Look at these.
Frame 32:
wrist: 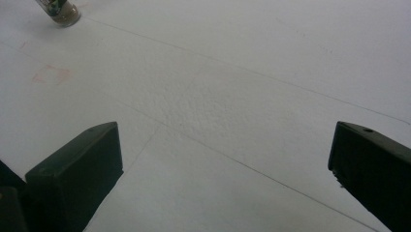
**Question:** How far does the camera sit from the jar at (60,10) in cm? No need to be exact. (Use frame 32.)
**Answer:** 29

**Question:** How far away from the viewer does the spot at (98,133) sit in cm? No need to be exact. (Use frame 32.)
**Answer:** 8

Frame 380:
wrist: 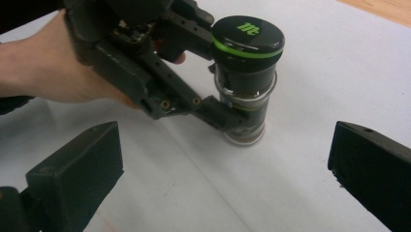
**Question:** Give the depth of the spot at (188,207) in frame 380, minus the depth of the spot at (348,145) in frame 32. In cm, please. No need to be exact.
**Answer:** 9

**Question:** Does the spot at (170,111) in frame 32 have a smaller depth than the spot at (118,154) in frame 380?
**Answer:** no

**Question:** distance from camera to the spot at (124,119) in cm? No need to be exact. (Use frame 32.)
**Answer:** 21

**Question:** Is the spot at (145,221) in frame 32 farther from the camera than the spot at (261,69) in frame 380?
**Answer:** yes

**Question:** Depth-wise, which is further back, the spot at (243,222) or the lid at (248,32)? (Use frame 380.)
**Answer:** spot at (243,222)

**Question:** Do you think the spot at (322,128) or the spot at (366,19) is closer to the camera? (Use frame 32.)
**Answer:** spot at (322,128)

